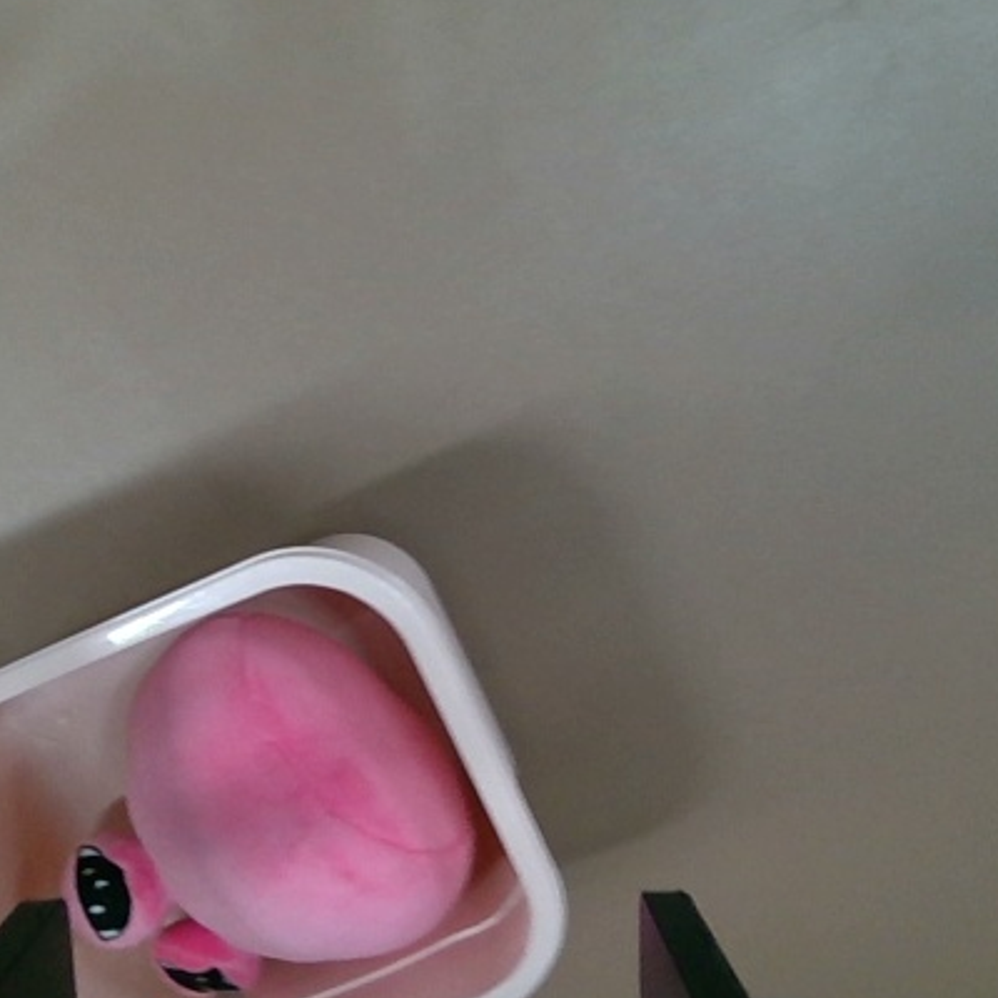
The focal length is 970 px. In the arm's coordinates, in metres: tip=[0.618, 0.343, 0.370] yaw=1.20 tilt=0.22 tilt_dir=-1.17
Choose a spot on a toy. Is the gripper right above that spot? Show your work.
Toy: pixel (298, 807)
Spot straight below the gripper: (502, 492)
Gap right in the picture ≈ -0.078 m
Gap up in the picture ≈ -0.112 m
Picture right, in the arm's axes = (cos(yaw), sin(yaw)) = (cos(1.20), sin(1.20)) = (0.362, 0.932)
Picture up, in the arm's axes = (-sin(yaw), cos(yaw)) = (-0.932, 0.362)
Move = gap right × picture right + gap up × picture up = -0.078 × (0.362, 0.932) + (-0.112) × (-0.932, 0.362) = (0.076, -0.113) m
Target = tip + move = (0.618, 0.343) + (0.076, -0.113) = (0.694, 0.230) m
Length of the move = √(0.076² + (-0.113)²) = 0.136 m
Lined up (within 0.02 m)? 0.136 ≥ 0.02, so no
